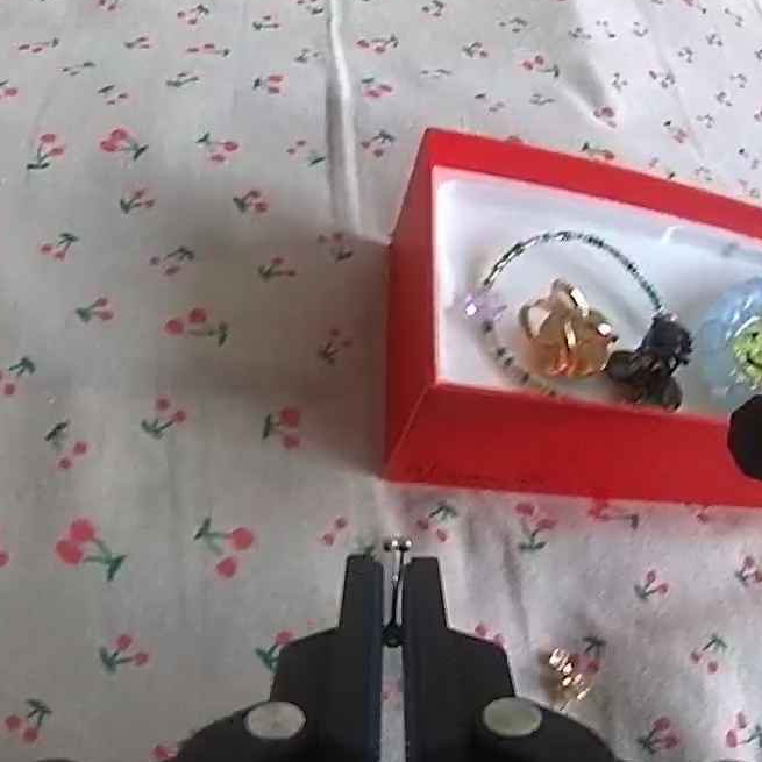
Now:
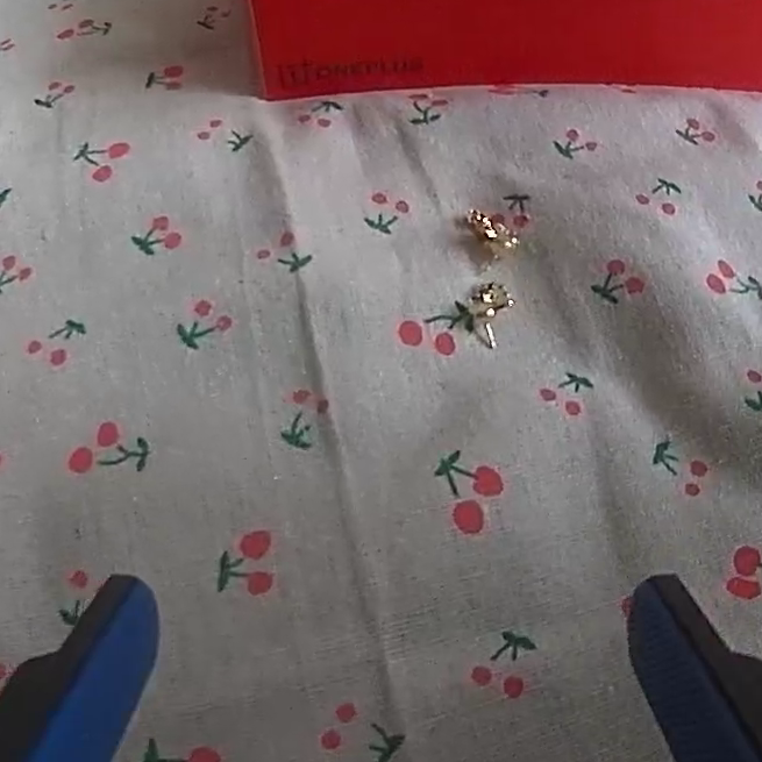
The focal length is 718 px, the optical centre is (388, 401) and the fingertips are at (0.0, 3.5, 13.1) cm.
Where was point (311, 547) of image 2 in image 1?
out of view
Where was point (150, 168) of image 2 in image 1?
[276, 572]
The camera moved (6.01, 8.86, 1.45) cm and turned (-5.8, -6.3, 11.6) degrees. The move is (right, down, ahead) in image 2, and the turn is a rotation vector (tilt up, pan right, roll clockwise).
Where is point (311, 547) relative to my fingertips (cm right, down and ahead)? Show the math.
Match in image 1: out of view, so can't triangulate
Estimated depth ≈ 13.6 cm
Right of the camera = (x − centre x) × depth ÷ focal length = (311 − 388) × 13.6 ÷ 718 = -1.5 cm
Down from the camera = (y − centre y) × depth ÷ focal length = (547 − 401) × 13.6 ÷ 718 = 2.8 cm
Offset = (right, down, depth) − fingertips = (-1.5, 2.8, 13.6) − (0.0, 3.5, 13.1) = (-1.5, -0.7, 0.5) cm
If I closed now, would that point be between the fingertips? maybe
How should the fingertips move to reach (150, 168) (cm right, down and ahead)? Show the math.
Match in image 1: (276, 572)
Lens distortion: significant, but it mostly cancels in the depth
Corrected for the turn = (276, 572) rotated by (5.8, 6.3, -11.6) degrees = (385, 507)
Disparity in y = 507 − 168 = 339 px
Pixels from centre = 507 − 401 = 106 px
Depth = (focal length × move down − pixels from centre × move ahead) ÷ disparity = (718 × 8.86 − 106 × 1.45) ÷ 339 = (6361.48 − 153.7) ÷ 339 = 6207.78 ÷ 339 = 18.3 cm
Right of the camera ≈ -6.5 cm
Down from the camera ≈ -6.4 cm
Offset = (right, down, depth) − fingertips = (-6.5, -6.4, 18.3) − (0.0, 3.5, 13.1) = (-6.5, -9.9, 5.2) cm
If I closed now, would that point be between the fingertips? no
